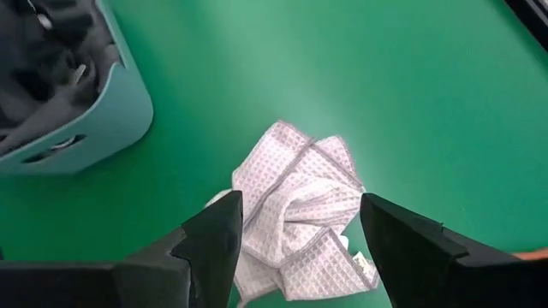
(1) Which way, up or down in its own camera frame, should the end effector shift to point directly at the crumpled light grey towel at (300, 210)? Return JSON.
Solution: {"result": "down"}
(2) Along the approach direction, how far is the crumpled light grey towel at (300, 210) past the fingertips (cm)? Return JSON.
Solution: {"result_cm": 15.6}
